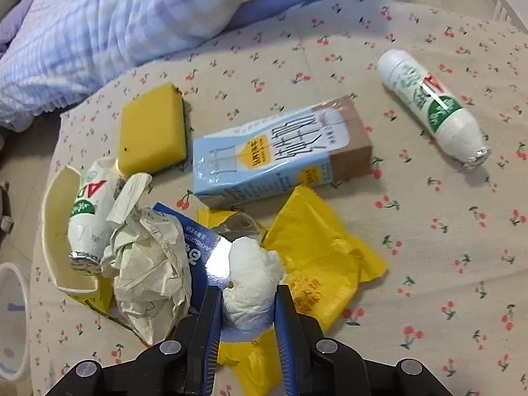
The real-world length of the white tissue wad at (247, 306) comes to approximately 0.044 meters.
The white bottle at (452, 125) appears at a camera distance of 0.148 meters.
